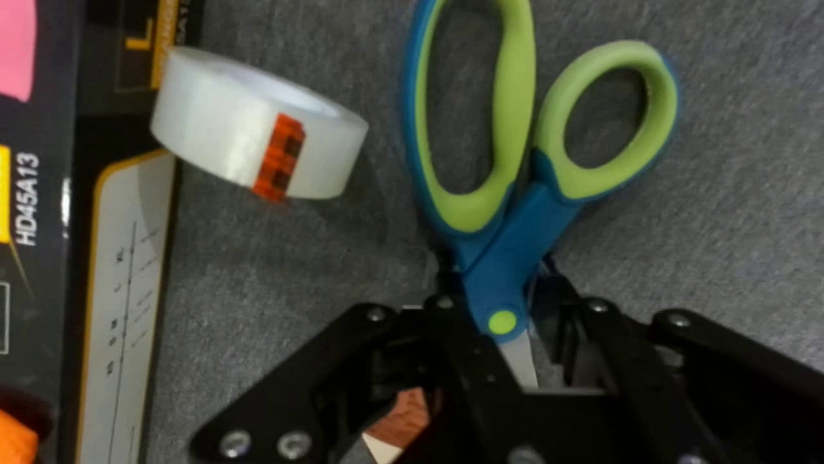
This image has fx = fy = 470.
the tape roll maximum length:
5.2 centimetres.
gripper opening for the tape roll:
3.0 centimetres.
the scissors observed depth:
15.8 centimetres.
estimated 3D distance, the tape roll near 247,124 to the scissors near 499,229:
8.6 centimetres.
